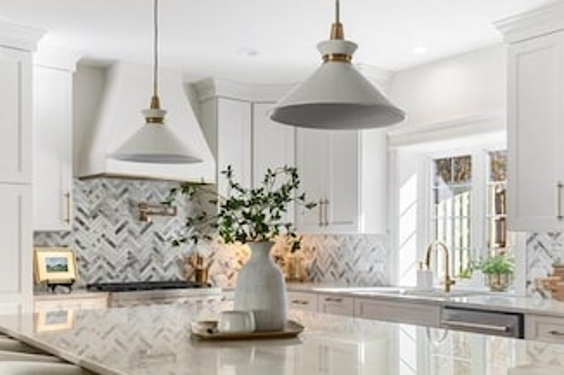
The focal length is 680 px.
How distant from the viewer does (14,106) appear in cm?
474

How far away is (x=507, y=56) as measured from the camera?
13.6ft

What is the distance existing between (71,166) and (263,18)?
1946 millimetres

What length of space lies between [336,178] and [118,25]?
2.00m

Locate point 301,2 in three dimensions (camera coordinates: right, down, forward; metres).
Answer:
(0.13, -1.04, 3.99)

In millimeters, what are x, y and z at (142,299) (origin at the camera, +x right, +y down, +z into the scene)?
(-1024, 847, 5180)

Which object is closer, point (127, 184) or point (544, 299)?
point (544, 299)

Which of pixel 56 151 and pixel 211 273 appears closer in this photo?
pixel 56 151

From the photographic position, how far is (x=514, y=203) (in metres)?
4.03

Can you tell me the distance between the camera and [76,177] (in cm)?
548

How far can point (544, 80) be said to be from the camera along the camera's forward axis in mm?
3885

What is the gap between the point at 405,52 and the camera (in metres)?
4.93

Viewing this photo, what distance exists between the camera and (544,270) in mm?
4164

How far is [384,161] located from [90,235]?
2395 mm

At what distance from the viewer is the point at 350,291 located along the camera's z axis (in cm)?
492

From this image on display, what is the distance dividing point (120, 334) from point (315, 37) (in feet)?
8.75

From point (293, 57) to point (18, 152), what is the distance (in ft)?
6.50

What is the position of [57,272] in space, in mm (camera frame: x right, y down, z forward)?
(-1585, 620, 5079)

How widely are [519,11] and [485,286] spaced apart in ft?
6.27

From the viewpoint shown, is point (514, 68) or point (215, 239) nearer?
point (514, 68)

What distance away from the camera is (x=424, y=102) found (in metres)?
5.20

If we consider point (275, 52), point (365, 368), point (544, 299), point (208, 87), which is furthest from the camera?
point (208, 87)

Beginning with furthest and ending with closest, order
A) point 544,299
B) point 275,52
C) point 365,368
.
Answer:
point 275,52
point 544,299
point 365,368
